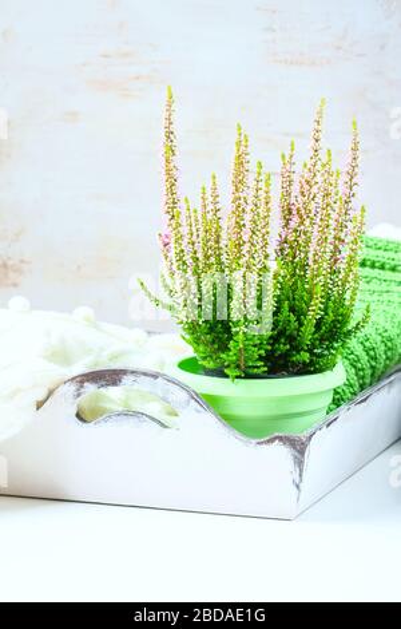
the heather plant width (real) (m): 0.22
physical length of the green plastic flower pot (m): 0.14
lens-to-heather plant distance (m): 1.22
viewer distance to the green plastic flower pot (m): 1.22
